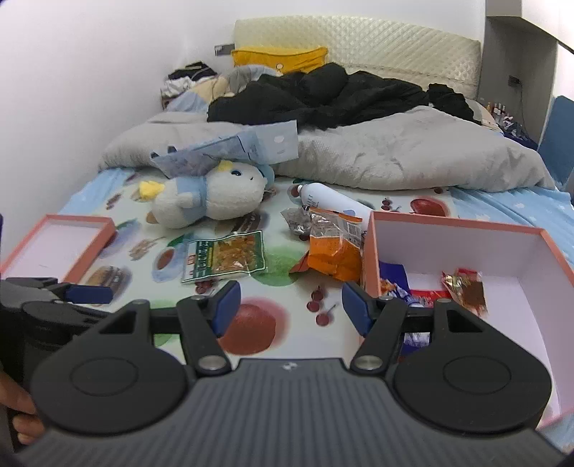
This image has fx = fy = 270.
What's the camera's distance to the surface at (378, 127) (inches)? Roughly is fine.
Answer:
Approximately 27 in.
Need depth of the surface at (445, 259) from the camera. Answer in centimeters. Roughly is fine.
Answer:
Approximately 38 cm.
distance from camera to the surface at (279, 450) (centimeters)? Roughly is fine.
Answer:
Approximately 3 cm.
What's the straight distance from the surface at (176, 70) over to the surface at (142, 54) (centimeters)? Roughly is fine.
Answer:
Approximately 38 cm.
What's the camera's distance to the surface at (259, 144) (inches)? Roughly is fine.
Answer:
Approximately 19 in.
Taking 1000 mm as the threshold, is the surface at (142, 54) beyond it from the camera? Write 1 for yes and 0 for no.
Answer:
1
